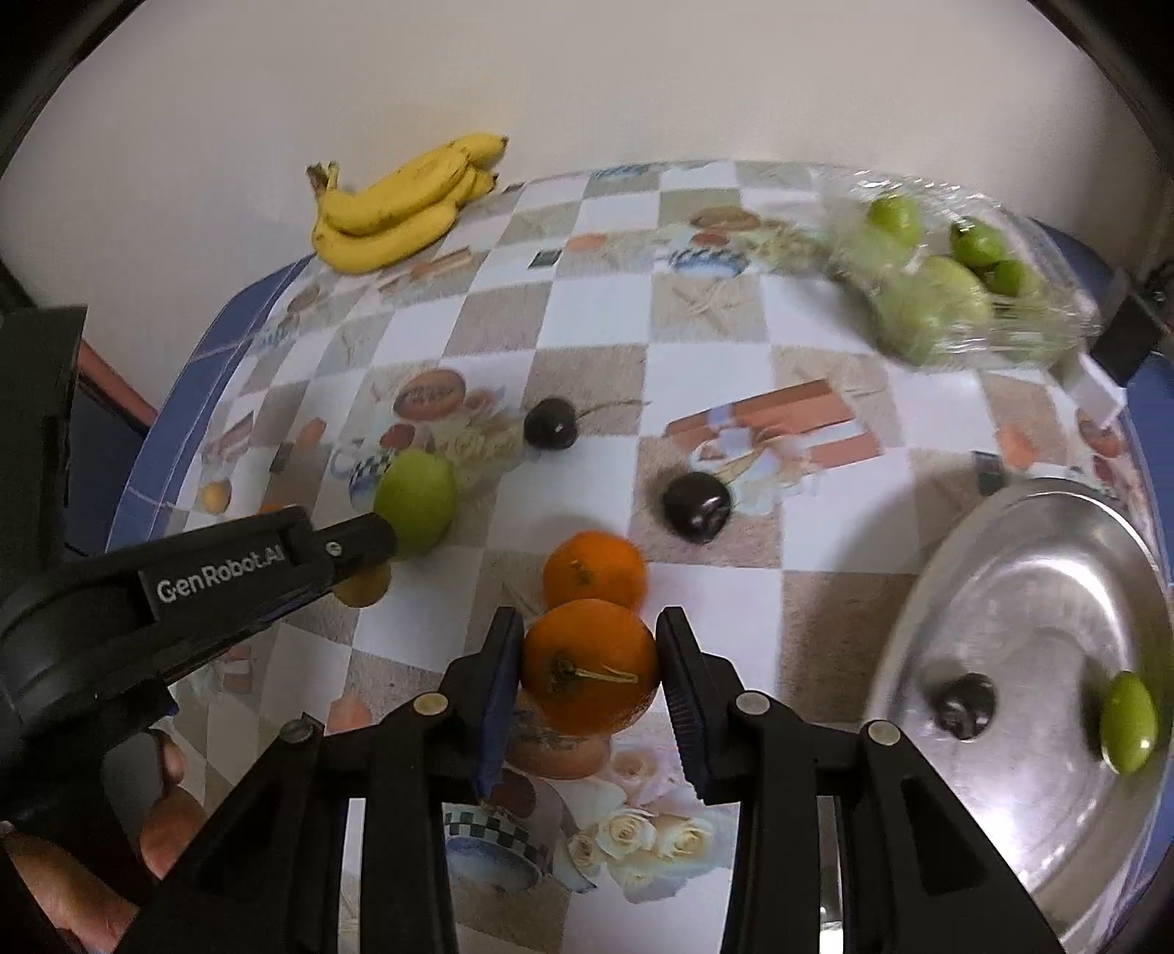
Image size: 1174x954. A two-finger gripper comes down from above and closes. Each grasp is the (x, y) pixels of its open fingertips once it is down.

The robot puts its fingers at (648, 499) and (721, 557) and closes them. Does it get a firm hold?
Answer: Yes

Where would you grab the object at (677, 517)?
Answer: [[638, 516], [756, 512]]

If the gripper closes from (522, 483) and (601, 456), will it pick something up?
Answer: No

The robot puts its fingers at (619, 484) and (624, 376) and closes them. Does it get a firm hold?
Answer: No

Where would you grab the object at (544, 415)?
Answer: [[510, 456], [597, 408]]

